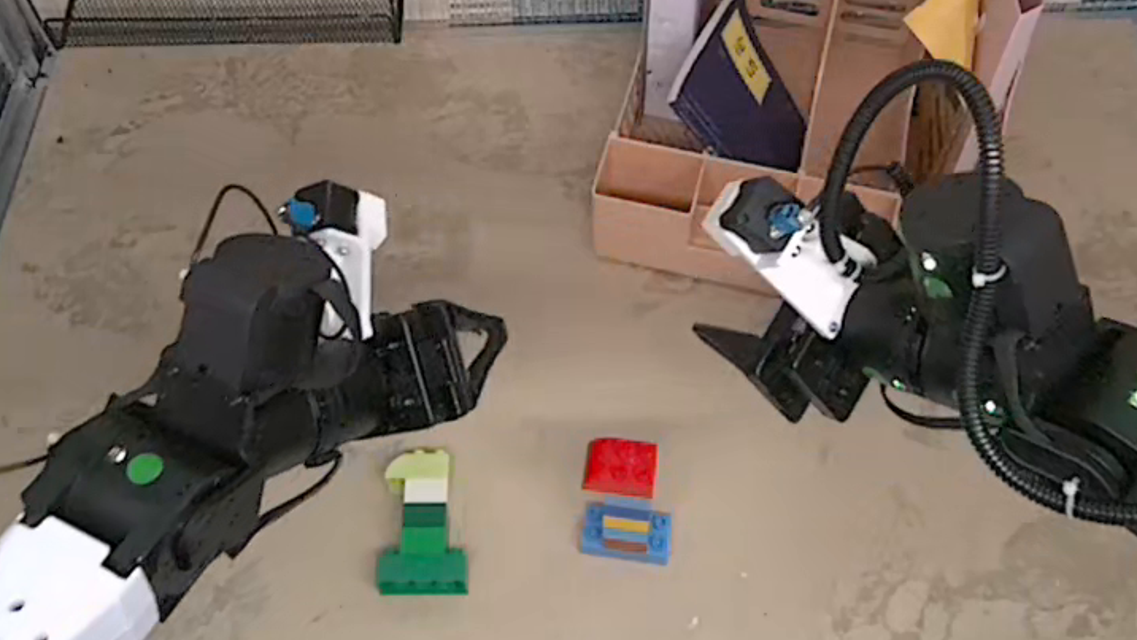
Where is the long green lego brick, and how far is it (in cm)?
(402, 574), 86.6 cm
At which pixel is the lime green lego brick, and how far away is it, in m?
(407, 467), 0.909 m
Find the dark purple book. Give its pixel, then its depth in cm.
(732, 94), 104.3 cm
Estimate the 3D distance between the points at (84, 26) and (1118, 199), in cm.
97.7
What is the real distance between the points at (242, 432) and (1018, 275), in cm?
35.8
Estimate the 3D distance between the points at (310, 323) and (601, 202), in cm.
43.1
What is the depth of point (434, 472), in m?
0.904
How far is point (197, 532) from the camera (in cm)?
52.4
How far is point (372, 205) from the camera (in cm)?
70.9
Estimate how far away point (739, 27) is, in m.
1.034
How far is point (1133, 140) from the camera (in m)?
1.150
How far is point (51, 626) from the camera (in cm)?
47.9
